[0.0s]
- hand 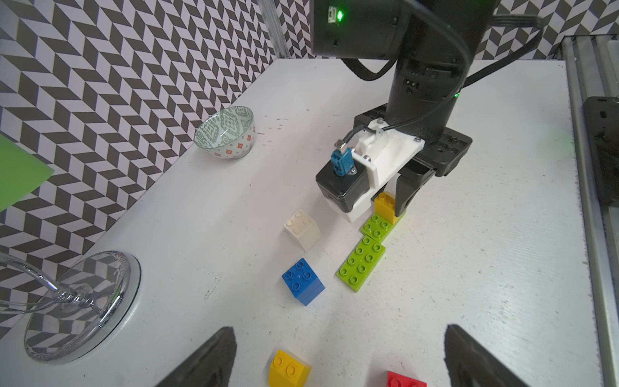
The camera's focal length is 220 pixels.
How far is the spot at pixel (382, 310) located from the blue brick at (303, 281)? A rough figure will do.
4 inches
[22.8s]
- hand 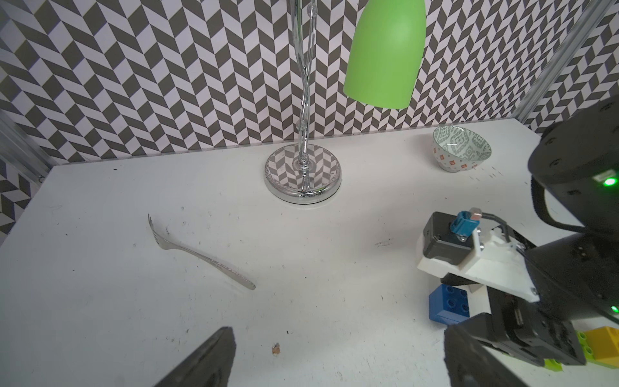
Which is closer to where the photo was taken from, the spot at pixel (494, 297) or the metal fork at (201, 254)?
the spot at pixel (494, 297)
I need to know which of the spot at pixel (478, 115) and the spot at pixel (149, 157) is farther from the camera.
the spot at pixel (478, 115)
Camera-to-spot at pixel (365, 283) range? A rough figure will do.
12 inches
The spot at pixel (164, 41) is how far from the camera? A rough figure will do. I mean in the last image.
13 inches
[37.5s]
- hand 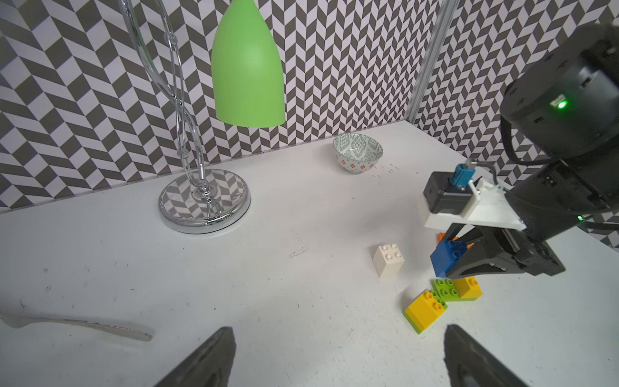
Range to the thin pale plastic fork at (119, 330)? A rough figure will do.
9 inches
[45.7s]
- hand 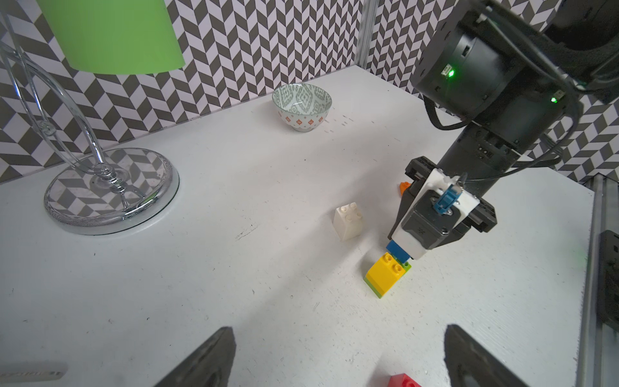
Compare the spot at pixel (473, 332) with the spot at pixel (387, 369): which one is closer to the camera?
the spot at pixel (387, 369)
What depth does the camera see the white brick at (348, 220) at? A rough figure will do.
11 inches
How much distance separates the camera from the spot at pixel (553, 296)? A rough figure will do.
12 inches
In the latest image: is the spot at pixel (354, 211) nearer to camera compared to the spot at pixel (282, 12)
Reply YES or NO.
YES
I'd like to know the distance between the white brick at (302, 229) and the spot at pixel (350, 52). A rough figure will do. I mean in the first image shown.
7 inches
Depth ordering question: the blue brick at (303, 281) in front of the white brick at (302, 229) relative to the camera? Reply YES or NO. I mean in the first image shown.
YES
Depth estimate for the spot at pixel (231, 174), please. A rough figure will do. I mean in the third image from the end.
16 inches
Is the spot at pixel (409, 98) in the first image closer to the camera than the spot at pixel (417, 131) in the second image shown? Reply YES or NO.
YES
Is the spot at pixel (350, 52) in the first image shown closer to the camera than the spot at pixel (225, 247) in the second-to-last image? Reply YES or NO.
YES
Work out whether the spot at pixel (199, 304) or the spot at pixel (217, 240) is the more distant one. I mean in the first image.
the spot at pixel (217, 240)
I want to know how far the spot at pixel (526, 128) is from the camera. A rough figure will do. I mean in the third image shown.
7 inches
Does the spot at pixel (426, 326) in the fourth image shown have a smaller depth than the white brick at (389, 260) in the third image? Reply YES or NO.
YES
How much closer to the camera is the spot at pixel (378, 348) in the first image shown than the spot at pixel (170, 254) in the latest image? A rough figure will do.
2 inches
